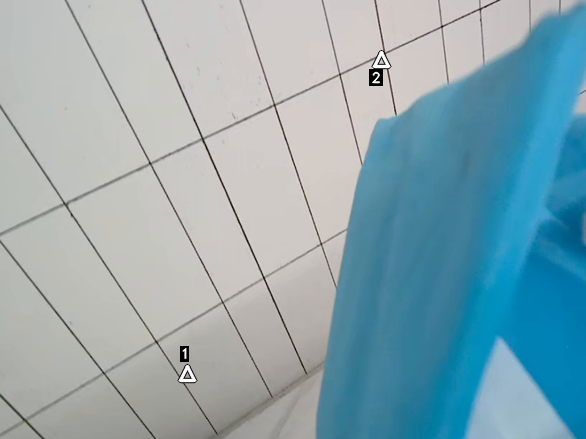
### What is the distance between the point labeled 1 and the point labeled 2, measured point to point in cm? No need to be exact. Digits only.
39

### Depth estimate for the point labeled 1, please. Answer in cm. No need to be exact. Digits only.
54

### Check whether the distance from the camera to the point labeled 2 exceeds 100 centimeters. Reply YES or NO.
NO.

